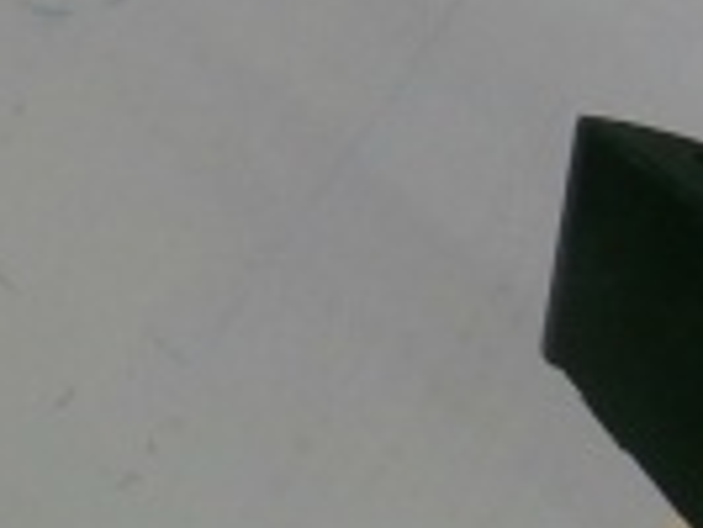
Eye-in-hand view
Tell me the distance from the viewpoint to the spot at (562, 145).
33.7 centimetres from the camera.
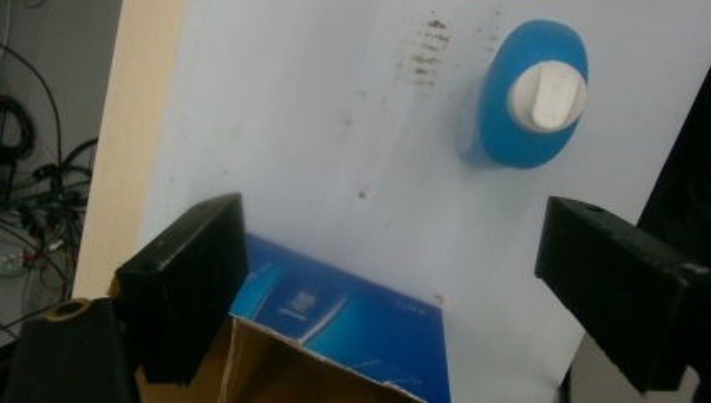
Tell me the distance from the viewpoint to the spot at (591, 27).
32.6 centimetres from the camera.
